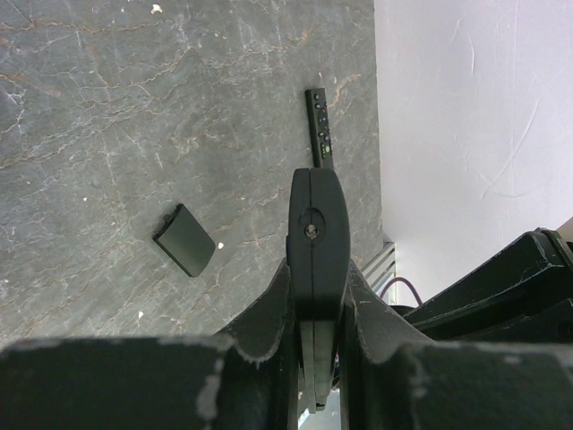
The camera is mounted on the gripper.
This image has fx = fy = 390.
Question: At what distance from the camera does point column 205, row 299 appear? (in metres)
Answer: 0.362

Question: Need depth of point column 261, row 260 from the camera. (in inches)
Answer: 17.0

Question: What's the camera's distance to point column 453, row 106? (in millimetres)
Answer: 703

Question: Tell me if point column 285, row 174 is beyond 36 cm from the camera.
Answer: yes

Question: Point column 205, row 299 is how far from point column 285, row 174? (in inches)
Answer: 7.0

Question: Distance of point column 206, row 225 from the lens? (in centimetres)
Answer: 36.0

